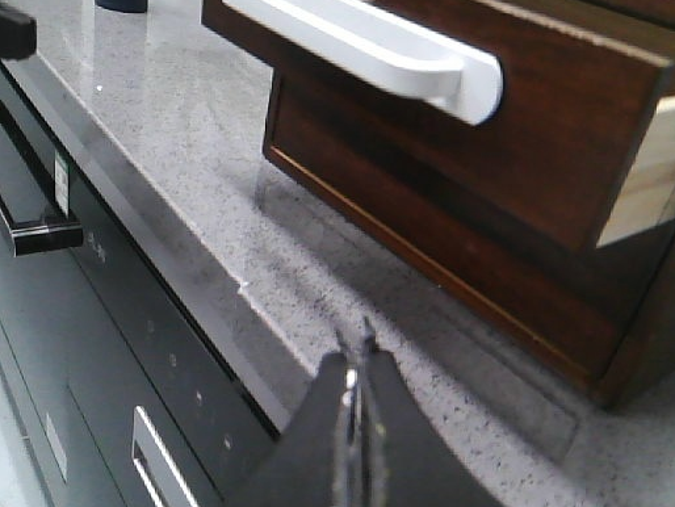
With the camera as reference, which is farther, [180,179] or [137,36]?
[137,36]

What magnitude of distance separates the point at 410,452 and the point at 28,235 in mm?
791

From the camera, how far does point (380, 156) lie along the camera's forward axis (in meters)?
0.443

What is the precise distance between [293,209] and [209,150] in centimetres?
10.9

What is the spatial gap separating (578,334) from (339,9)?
0.214 metres

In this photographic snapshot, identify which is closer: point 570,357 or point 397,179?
point 570,357

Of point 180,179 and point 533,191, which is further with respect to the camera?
point 180,179

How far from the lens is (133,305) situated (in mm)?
581

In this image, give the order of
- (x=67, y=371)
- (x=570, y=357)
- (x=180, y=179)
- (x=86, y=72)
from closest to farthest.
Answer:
(x=570, y=357), (x=180, y=179), (x=86, y=72), (x=67, y=371)

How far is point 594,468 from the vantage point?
310mm

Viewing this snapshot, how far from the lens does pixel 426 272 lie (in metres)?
0.425

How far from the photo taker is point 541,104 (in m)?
0.251

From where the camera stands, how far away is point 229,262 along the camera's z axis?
40.3cm

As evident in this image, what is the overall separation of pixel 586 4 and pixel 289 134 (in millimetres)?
261

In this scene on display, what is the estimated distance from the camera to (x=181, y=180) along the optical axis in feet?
1.572

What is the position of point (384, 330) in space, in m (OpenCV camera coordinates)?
(0.027, 0.044, 0.374)

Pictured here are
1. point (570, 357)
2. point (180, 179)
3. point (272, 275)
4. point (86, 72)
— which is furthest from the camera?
point (86, 72)

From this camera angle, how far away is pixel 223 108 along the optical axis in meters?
0.622

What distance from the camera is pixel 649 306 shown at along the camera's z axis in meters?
0.314

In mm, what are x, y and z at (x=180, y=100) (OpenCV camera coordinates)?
(-151, -148, 620)

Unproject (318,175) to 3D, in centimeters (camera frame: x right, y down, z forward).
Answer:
(-1.5, -6.1, 50.2)

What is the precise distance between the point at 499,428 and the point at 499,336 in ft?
0.255

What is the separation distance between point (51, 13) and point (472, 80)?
675mm
